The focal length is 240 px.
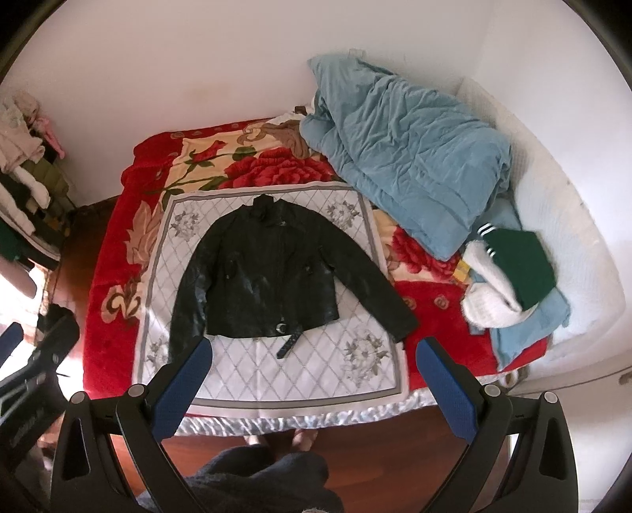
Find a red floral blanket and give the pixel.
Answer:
(119,253)

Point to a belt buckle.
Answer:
(283, 328)

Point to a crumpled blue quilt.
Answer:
(415, 158)

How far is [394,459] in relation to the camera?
59.3 cm
